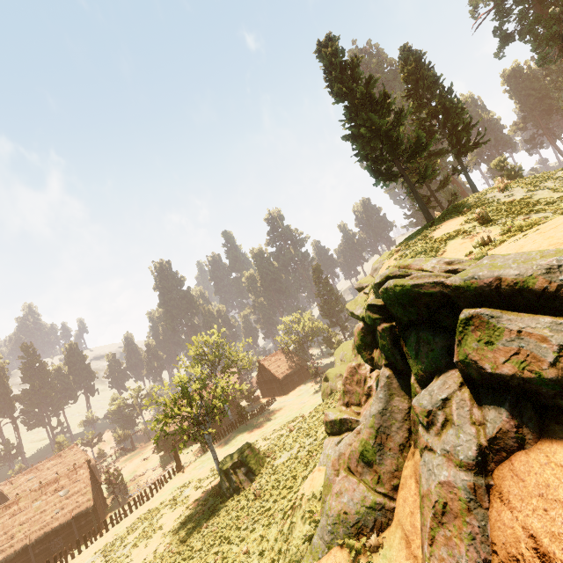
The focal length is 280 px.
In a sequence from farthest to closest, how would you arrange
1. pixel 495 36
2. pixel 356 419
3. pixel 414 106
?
pixel 495 36 → pixel 414 106 → pixel 356 419

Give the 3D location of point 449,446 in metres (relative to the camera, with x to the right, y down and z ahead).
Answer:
(2.92, 2.86, 4.88)

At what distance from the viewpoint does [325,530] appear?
704 cm

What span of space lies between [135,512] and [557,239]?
4206cm

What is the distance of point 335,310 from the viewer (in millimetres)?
73875

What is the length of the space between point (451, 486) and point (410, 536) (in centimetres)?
222

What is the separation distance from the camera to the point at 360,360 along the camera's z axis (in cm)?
1714

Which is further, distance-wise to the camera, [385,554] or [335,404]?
[335,404]

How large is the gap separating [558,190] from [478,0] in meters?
35.2

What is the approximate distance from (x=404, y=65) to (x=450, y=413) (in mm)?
33133

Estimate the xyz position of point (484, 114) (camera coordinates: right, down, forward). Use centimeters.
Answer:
(5191, -4267, 7206)

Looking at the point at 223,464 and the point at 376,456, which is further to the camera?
the point at 223,464

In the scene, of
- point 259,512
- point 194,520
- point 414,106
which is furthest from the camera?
point 414,106

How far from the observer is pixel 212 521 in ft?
63.1

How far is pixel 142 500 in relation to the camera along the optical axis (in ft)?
106

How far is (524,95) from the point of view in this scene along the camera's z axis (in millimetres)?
63312

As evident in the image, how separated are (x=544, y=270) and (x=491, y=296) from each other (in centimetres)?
82

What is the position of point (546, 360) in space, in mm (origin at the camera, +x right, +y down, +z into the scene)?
(3673, 1090, 3898)

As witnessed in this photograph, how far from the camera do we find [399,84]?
6800 centimetres

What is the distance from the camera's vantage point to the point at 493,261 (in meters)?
5.34

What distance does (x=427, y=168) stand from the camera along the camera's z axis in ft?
68.8

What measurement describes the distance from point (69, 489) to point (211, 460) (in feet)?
60.9

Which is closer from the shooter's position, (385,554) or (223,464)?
(385,554)
